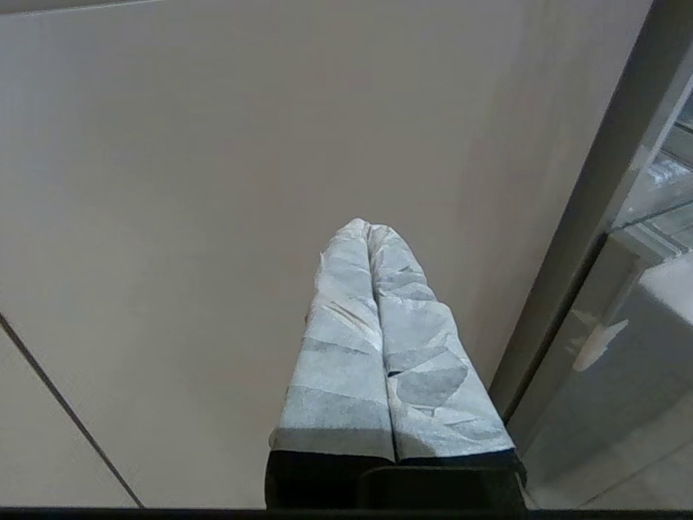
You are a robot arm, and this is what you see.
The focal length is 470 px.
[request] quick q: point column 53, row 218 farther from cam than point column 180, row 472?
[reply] No.
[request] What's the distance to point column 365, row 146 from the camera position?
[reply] Approx. 33.1 cm.
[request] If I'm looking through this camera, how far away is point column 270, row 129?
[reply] Approx. 28.6 cm.
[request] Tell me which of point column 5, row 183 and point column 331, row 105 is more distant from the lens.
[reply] Point column 331, row 105.
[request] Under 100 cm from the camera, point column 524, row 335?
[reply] Yes.
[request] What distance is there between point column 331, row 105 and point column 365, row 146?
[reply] Approx. 4.4 cm.
